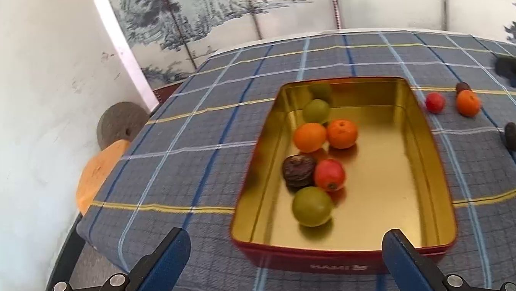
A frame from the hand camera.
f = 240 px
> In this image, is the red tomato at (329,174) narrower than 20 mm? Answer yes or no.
no
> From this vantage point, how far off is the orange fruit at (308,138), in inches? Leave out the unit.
10.5
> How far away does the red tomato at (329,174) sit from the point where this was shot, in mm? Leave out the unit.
223
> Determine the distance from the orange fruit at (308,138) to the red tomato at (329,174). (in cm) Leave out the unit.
6.0
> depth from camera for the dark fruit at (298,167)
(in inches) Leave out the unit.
9.5
